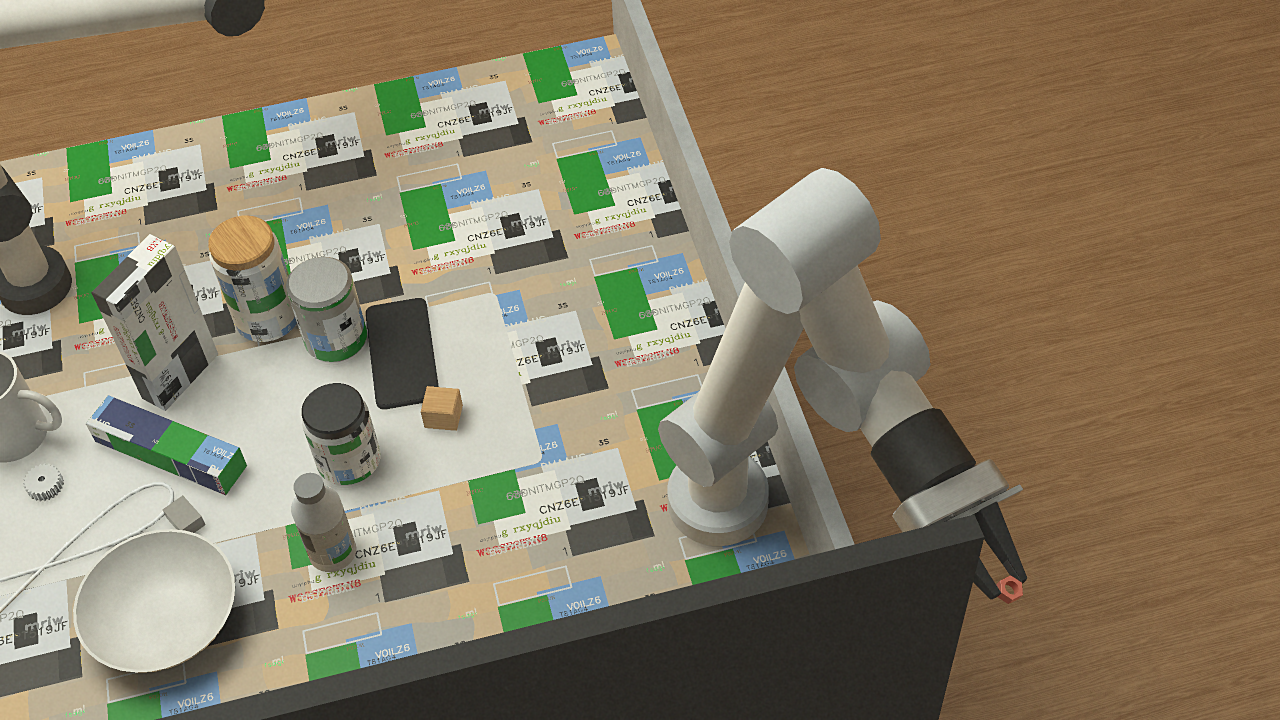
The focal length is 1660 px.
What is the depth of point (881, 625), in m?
1.286
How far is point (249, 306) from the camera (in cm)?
189.5
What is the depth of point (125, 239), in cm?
206.1
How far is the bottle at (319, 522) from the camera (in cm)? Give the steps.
Actual size ≈ 5.1 cm
Endpoints: (298, 530), (345, 513)
Size in pixels = √((345 − 298)² + (530 − 513)²) = 50 px
Depth = focal length × actual size / size in pixels = 1660 × 5.1 / 50 = 169.3 cm
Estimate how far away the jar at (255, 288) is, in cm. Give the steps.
Actual size ≈ 15.4 cm
Endpoints: (233, 217), (272, 339)
Size in pixels = √((272 − 233)² + (339 − 217)²) = 128 px
Depth = focal length × actual size / size in pixels = 1660 × 15.4 / 128 = 199.7 cm
